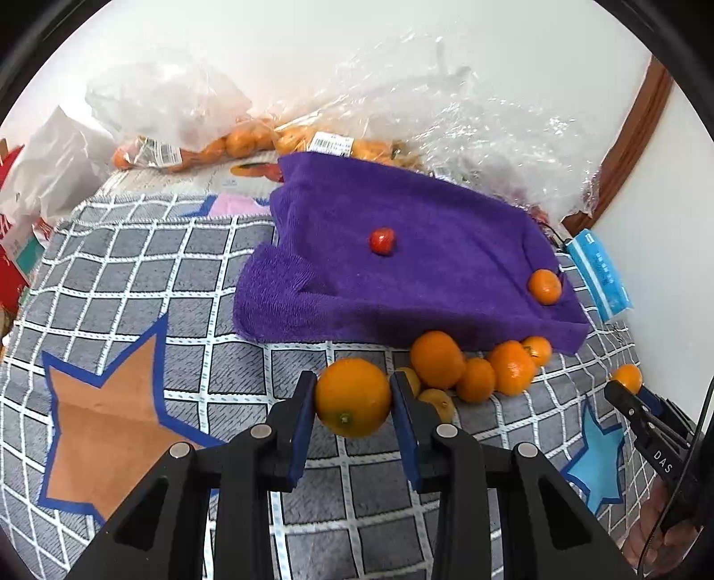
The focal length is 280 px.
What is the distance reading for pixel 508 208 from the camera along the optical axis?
1.087 ft

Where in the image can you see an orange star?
(103, 428)

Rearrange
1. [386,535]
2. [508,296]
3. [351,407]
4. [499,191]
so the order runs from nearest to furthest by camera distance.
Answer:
[351,407] < [386,535] < [508,296] < [499,191]

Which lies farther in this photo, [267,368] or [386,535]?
[267,368]

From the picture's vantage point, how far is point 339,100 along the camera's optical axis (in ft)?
0.921

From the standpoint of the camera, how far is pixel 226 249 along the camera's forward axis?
20.9 cm

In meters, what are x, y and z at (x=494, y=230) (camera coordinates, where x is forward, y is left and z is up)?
(0.333, -0.196, 0.110)

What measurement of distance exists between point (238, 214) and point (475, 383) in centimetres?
25.0

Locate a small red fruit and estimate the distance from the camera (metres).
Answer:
(383,241), 0.230 metres

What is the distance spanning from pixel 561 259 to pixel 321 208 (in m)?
0.387

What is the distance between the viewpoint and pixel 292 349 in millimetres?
177

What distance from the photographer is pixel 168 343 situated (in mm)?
153

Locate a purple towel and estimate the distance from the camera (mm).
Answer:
[424,250], 267 mm

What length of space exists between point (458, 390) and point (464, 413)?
1.9 centimetres

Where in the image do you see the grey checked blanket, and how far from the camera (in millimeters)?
(134,277), 172 millimeters

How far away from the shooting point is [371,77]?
25.9cm

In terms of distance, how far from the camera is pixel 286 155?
27.2cm

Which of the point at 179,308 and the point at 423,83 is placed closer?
the point at 179,308

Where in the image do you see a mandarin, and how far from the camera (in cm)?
[545, 287], 25.3 cm

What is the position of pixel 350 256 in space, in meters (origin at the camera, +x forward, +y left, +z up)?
(0.231, 0.002, 0.045)

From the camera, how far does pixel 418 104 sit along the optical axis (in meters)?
0.296

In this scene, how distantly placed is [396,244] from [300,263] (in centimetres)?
12.3
